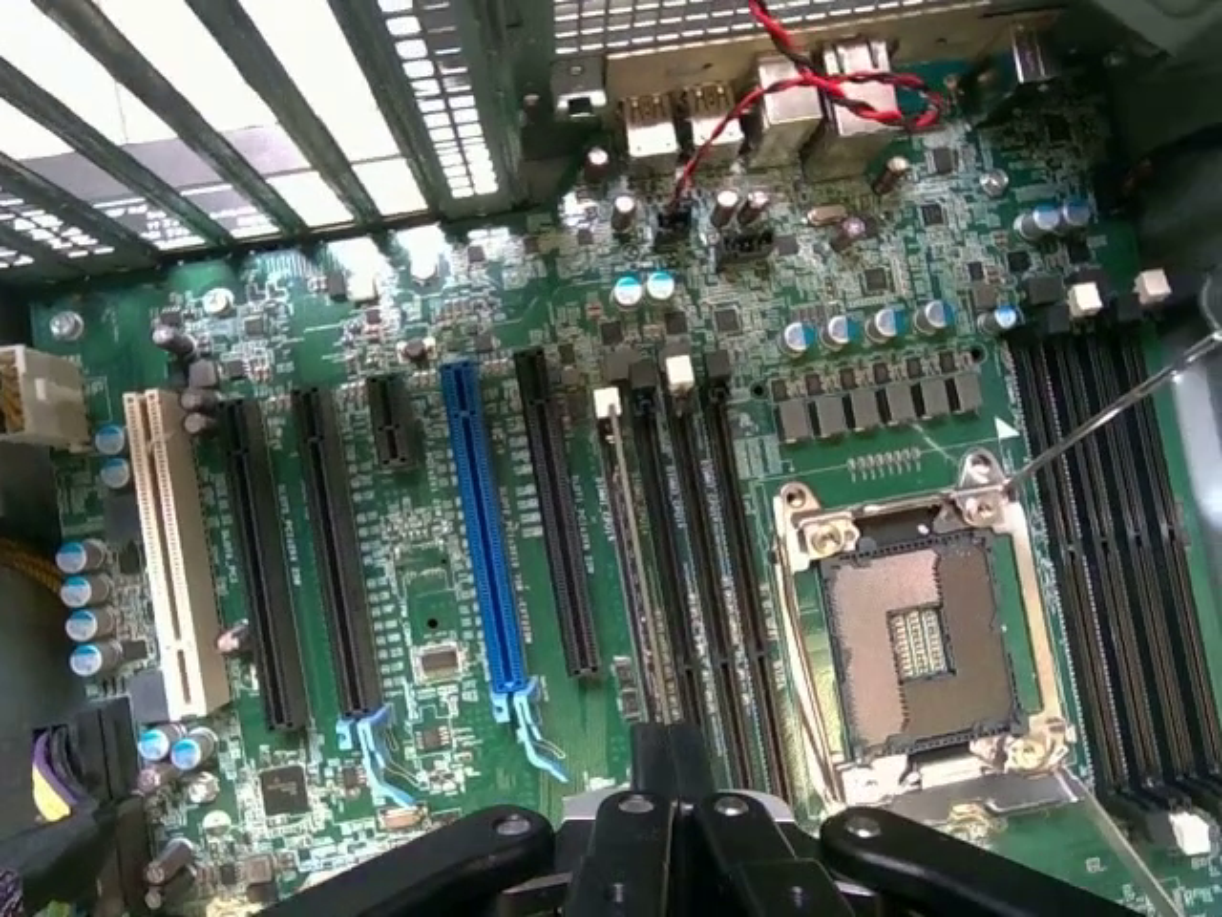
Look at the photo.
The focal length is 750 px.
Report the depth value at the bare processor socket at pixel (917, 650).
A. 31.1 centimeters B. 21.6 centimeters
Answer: B
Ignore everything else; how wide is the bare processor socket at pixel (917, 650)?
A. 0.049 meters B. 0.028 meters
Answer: A
